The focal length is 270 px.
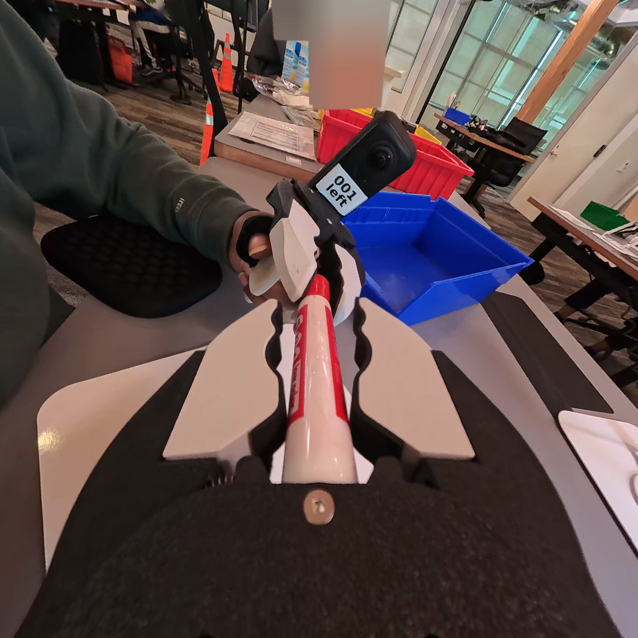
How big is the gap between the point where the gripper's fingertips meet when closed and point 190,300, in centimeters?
20.1

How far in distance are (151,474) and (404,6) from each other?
761.0 centimetres

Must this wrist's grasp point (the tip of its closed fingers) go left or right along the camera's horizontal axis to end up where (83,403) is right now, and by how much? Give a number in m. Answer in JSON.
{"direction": "left", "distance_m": 0.177}

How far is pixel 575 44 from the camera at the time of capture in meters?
2.917

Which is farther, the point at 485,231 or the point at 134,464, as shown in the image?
the point at 485,231

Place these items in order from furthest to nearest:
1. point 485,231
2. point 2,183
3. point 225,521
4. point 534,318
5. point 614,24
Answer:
point 614,24
point 534,318
point 485,231
point 2,183
point 225,521

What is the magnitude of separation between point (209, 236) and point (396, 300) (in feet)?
0.918

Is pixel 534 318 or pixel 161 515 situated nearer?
pixel 161 515

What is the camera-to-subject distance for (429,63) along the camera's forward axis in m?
4.973

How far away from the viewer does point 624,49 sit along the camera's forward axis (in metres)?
3.414

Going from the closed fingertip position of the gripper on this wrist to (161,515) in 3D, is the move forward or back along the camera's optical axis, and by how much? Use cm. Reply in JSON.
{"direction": "back", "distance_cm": 9.6}

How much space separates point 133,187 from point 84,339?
0.610 feet

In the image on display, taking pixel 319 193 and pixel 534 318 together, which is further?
pixel 534 318

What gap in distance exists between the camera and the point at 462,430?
6.7 cm

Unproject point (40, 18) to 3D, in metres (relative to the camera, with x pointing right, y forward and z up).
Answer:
(-2.281, 2.194, 2.466)

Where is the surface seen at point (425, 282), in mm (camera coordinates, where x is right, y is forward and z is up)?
(193, 485, 66)

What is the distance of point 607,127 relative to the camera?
12.122 feet

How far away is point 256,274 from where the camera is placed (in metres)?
0.188

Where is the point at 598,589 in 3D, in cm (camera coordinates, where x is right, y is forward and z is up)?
(23.1, 22.2, -22.4)

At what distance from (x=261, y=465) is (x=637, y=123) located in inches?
226.64

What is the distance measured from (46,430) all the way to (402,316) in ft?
1.073

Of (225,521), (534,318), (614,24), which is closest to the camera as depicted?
(225,521)

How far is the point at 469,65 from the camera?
16.343 ft

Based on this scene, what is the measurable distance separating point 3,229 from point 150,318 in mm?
116

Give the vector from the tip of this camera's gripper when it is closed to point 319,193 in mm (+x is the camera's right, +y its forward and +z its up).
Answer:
(1, 101, 107)

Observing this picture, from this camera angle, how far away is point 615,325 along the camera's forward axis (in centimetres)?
244.8

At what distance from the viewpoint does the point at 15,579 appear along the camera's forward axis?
140 mm
